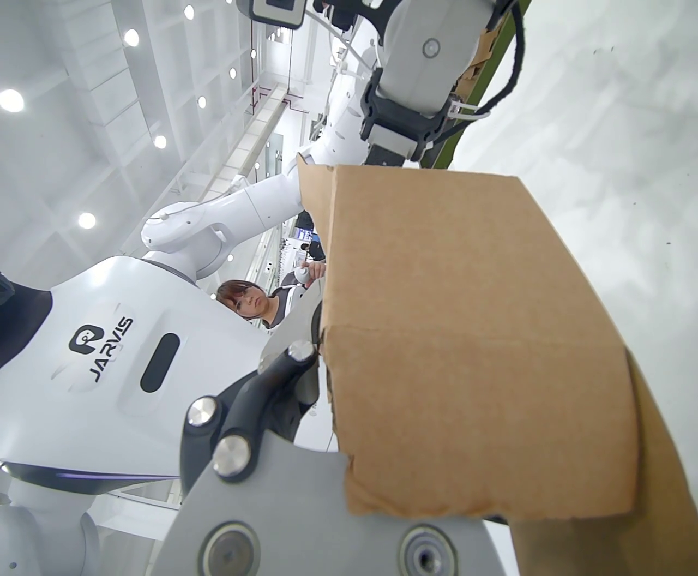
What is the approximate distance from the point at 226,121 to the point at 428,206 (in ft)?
23.043

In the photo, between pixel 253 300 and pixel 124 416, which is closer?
pixel 124 416

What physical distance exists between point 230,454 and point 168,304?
0.338m

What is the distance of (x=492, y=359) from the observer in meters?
0.057

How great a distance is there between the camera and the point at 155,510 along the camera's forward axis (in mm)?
3164

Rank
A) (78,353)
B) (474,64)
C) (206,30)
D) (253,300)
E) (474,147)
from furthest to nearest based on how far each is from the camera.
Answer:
(206,30) > (253,300) > (474,64) > (474,147) > (78,353)

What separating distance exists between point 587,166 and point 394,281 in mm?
293

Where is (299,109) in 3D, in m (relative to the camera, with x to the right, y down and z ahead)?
(-0.981, -4.032, 6.188)

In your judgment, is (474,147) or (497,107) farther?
(474,147)

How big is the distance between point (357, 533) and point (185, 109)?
20.436 feet

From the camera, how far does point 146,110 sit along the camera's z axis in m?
4.065

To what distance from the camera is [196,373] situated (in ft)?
1.049

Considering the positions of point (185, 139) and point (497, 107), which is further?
point (185, 139)

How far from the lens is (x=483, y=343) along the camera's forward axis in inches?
2.30

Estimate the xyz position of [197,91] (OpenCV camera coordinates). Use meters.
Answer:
(-2.667, -3.472, 4.686)

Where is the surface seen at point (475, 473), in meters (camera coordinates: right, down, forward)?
(0.028, 0.040, 0.049)

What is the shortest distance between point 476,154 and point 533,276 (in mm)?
449

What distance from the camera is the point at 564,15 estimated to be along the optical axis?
258mm

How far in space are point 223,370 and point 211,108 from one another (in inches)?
258.99

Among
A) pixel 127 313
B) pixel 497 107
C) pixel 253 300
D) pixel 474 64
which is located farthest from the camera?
pixel 253 300

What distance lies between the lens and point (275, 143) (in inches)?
237.38

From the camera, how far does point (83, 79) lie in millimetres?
3031

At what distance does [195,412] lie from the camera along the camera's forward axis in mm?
70
